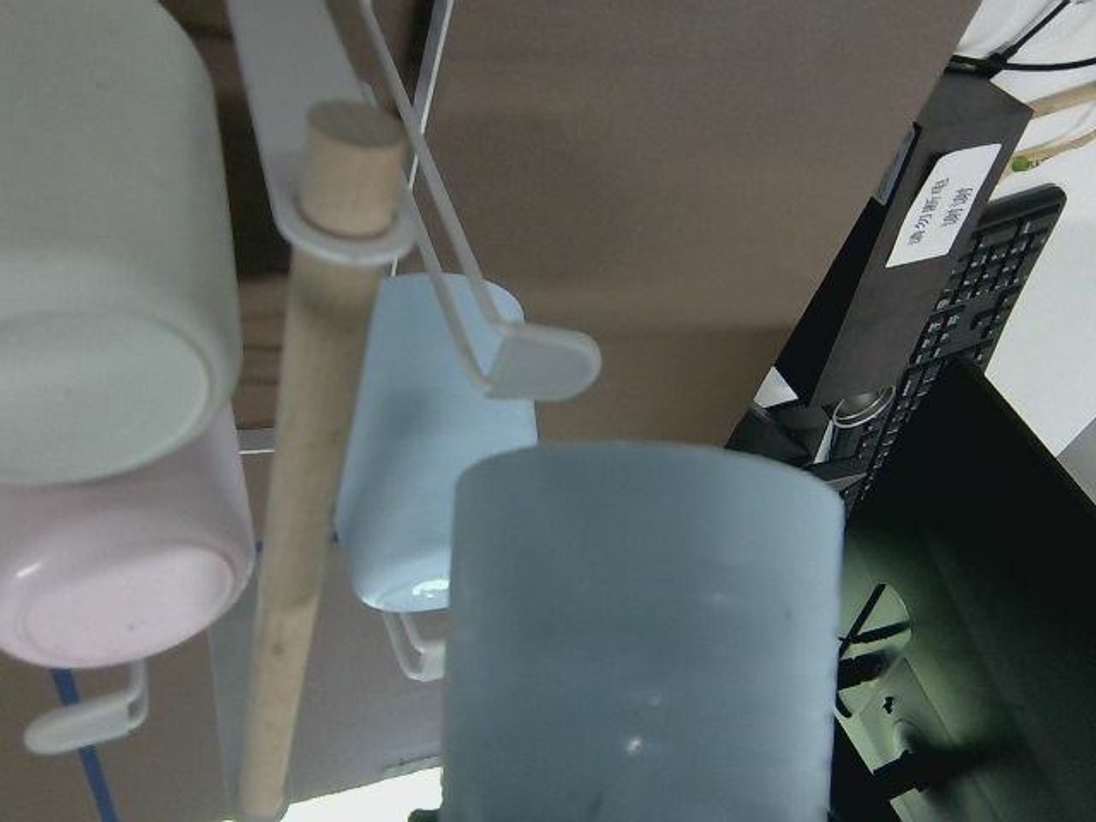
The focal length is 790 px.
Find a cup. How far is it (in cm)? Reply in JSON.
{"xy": [641, 663], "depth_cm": 9.2}
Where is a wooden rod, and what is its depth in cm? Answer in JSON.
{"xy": [351, 180], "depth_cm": 10.7}
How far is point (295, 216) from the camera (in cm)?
11.3
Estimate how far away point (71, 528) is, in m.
0.153
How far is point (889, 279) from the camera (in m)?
0.516
